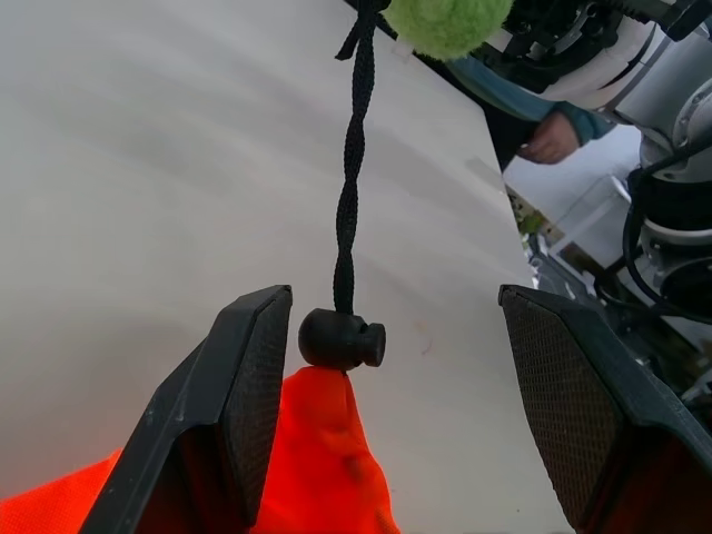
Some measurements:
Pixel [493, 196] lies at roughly 18 inches from the camera.
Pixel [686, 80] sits 9 inches from the camera.
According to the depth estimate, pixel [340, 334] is 4 inches from the camera.
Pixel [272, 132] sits 11 inches from the camera.
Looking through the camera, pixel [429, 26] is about 5 inches away.
